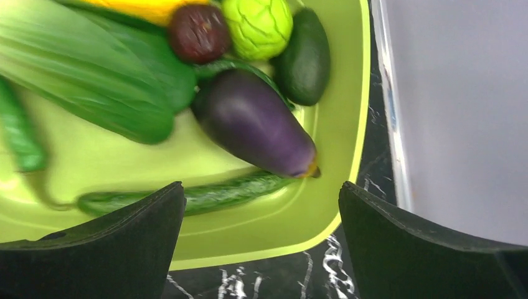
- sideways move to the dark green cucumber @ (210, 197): left by 5.1 centimetres
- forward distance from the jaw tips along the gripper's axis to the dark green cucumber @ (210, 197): 5.6 centimetres
